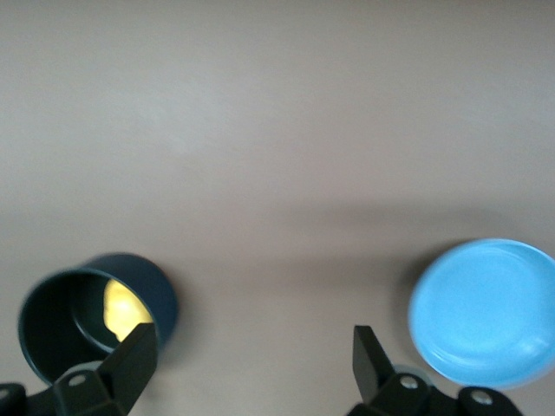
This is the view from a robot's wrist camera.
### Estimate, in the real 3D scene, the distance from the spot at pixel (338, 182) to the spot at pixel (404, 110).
~12 centimeters

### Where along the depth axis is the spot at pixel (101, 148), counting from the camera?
~44 centimeters

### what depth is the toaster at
not in view

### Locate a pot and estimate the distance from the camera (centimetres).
(154, 286), 42 centimeters

